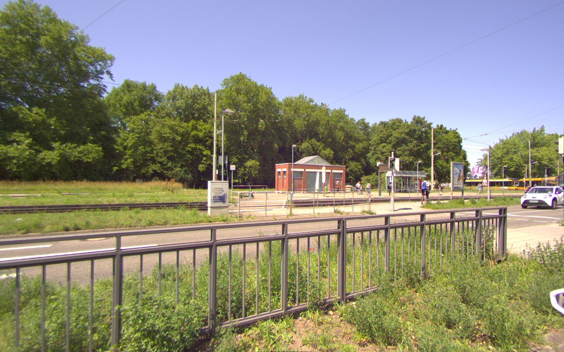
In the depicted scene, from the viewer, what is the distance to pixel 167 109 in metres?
57.2

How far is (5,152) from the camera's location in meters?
29.5

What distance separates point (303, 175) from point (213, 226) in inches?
944

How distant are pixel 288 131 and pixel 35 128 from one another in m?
49.4

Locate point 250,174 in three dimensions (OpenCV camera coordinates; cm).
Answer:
(-642, -76, 5505)

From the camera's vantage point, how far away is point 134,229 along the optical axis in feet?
30.7

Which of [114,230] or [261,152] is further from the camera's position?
[261,152]

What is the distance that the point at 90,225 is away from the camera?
29.0 feet

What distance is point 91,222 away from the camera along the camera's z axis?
900 cm

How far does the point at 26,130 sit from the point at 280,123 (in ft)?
146

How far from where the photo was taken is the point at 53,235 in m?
8.05

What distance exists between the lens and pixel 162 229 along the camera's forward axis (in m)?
9.41

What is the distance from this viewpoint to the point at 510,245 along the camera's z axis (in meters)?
6.20

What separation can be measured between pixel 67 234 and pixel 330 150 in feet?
207

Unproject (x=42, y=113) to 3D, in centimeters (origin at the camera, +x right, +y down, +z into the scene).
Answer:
(-2892, -741, 3463)

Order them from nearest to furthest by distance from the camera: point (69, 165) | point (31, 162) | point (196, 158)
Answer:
point (31, 162)
point (69, 165)
point (196, 158)

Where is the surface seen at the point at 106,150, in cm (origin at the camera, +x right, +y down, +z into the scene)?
(-2703, -412, 4398)

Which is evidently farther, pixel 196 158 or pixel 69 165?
pixel 196 158

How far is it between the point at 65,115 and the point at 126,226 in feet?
127

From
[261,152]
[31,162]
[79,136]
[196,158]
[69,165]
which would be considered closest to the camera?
[31,162]

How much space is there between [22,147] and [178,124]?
22.2 metres

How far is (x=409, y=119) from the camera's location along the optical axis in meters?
62.5

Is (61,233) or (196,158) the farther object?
(196,158)
